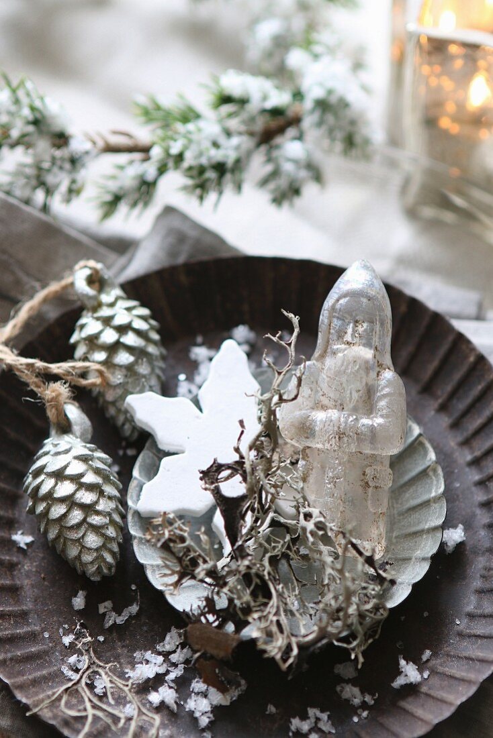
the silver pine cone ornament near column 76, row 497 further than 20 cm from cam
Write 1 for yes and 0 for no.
1
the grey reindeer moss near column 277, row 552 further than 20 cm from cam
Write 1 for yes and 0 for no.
1
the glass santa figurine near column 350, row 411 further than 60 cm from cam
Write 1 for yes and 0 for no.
0
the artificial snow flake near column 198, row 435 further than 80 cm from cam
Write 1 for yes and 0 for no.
0
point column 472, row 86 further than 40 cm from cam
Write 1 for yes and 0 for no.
1
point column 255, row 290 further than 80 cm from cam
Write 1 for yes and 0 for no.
0
